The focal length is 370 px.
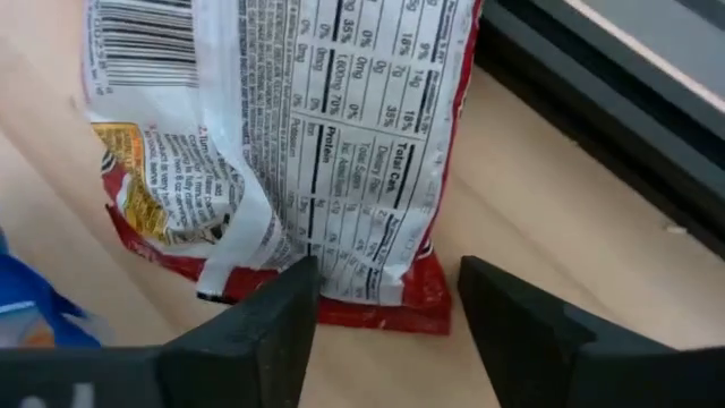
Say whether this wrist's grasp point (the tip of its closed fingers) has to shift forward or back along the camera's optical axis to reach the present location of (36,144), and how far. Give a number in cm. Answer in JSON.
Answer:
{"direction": "forward", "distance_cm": 2.1}

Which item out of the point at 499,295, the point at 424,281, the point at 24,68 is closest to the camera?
the point at 499,295

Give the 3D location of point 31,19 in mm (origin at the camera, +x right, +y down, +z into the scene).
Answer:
(-126, -71, 140)

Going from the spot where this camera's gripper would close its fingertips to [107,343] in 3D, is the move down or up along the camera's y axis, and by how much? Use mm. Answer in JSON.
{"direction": "down", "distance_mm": 25}

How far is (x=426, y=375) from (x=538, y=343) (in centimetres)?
4.7

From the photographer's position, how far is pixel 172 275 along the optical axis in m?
0.118

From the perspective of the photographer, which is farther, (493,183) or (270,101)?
(493,183)

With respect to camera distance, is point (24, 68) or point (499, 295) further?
point (24, 68)

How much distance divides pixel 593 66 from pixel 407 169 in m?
0.067

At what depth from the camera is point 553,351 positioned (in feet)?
0.213

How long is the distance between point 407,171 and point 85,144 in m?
0.116

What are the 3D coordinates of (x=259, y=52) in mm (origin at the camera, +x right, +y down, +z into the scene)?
(-22, -34, 80)

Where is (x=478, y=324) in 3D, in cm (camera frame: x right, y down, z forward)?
(3.1, 3.0, 9.4)

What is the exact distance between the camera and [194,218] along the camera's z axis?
94 mm

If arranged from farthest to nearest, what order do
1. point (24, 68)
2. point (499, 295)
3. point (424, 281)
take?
1. point (24, 68)
2. point (424, 281)
3. point (499, 295)

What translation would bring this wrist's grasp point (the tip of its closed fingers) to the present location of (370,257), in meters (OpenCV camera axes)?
(-0.007, -0.005, -0.010)

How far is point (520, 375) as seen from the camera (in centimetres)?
7.5

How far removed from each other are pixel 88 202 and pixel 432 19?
124mm

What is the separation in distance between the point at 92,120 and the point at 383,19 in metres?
0.074

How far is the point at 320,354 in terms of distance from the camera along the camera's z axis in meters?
0.111

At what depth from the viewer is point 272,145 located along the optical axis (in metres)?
0.088

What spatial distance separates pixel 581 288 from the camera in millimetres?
108

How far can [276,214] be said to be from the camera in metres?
0.094

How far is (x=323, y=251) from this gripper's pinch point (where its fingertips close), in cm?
2.4

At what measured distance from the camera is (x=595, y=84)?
0.344 ft

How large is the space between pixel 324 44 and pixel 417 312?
7.7 centimetres
